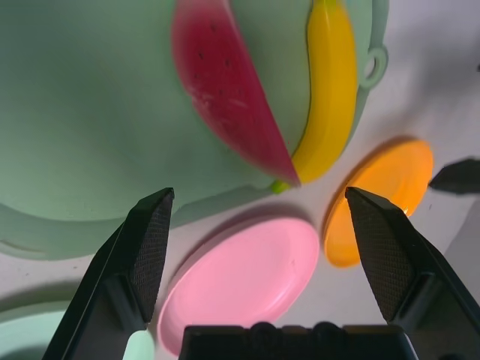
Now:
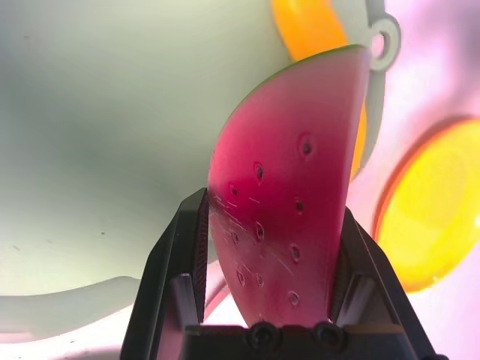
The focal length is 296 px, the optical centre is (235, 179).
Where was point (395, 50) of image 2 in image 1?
[380, 74]
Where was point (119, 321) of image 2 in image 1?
hidden
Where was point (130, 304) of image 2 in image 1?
hidden
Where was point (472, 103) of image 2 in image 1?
[418, 128]
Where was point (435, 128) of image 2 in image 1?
[389, 142]
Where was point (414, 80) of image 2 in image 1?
[386, 101]
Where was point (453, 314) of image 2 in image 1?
[362, 291]
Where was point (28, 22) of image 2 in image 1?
out of view
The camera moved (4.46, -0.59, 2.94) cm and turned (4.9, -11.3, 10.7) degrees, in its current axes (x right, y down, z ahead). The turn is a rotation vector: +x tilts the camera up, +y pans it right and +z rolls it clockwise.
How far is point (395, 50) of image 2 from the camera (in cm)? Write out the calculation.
Same point in image 1: (380, 74)
Lens distortion: small
With the camera's turn undone = (380, 74) rotated by (-4.9, 11.3, -10.7) degrees = (431, 58)
Parallax in x = 431 - 395 = 36 px
Pixels from centre = 431 - 235 = 196 px
Depth = (focal length × move right - pixels from centre × move ahead) / parallax = (296 × 4.46 - 196 × 2.94) / 36 = (1320.16 - 576.24) / 36 = 743.92 / 36 = 20.7 cm
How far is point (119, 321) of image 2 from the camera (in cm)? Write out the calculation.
Same point in image 1: hidden, so can't triangulate
Depth by eye ≈ 18.9 cm
